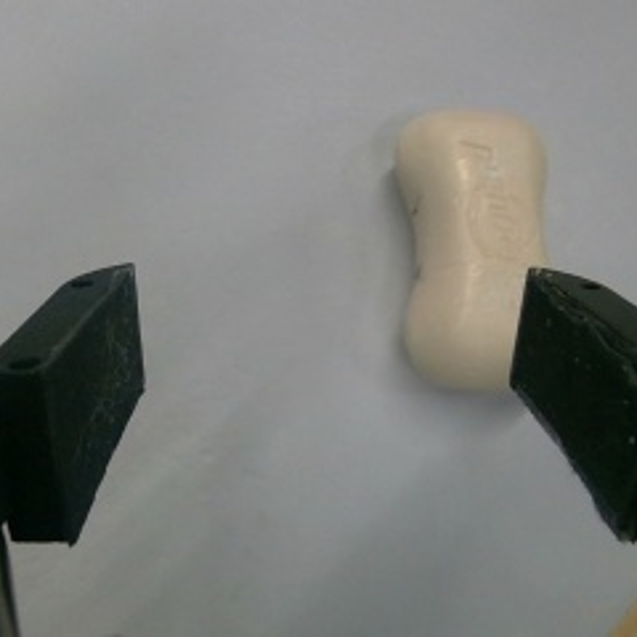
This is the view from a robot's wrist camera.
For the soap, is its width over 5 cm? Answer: no
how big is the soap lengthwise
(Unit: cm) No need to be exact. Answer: approx. 9 cm
